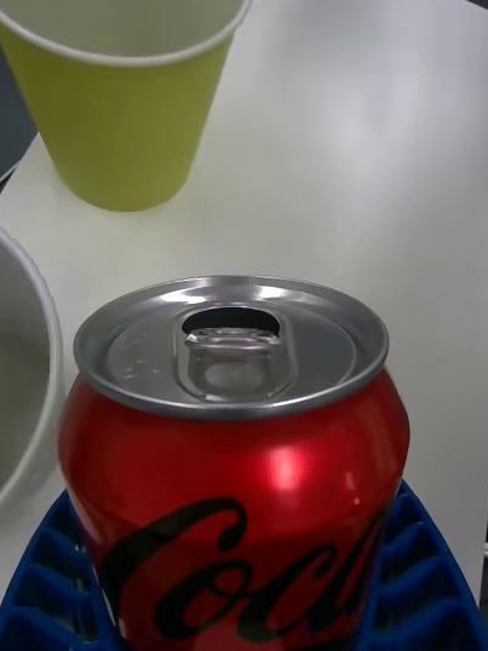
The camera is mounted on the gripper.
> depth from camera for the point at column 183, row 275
522 millimeters.
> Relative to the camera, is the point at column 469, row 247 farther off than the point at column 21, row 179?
Yes.
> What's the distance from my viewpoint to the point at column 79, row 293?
490 millimeters.
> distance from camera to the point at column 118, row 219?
526 millimeters.
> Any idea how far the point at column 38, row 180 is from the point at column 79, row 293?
142 millimeters.
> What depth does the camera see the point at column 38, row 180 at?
519 millimeters.
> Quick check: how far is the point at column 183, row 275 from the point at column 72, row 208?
143 millimeters.
